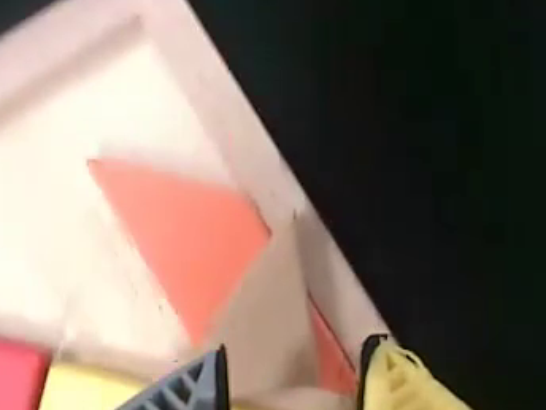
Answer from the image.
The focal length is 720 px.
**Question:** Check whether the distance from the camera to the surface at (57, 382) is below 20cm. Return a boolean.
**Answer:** true

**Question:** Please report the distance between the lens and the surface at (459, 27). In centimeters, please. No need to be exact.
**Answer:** around 16cm

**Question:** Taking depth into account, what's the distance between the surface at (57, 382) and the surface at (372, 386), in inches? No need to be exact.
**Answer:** around 3in

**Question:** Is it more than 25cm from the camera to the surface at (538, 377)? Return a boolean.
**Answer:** false

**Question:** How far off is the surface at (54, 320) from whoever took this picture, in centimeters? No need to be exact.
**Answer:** around 15cm

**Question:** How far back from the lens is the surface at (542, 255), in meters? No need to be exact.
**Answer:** around 0.15m

